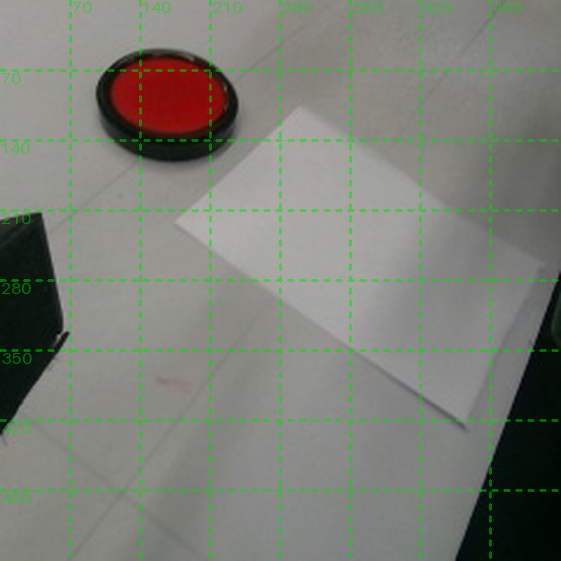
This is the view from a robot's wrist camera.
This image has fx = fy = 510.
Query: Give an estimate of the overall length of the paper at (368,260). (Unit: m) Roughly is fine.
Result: 0.15 m.
